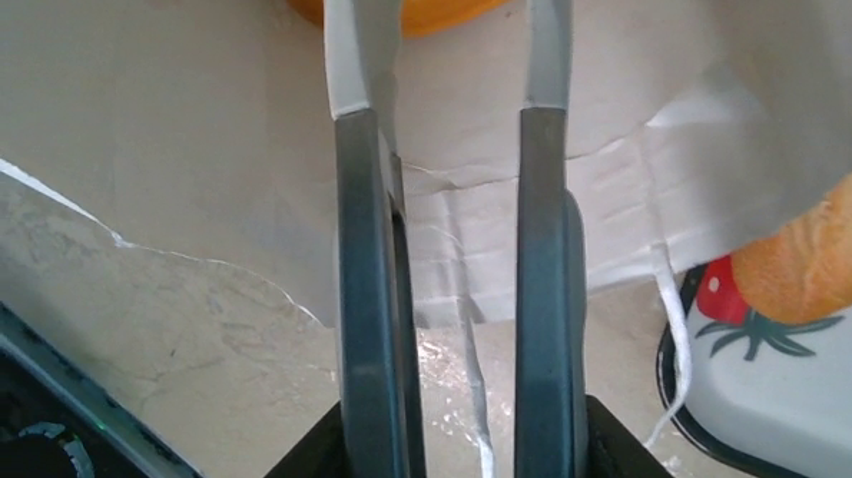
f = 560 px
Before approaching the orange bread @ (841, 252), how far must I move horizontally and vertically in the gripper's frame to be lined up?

13.1 centimetres to the right, then 2.3 centimetres down

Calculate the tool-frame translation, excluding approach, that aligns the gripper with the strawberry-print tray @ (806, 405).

14.9 centimetres to the right, then 10.6 centimetres down

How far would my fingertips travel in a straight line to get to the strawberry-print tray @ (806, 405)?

21.5 centimetres

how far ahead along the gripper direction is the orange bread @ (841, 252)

10.2 centimetres

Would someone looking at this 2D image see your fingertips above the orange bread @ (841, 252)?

no

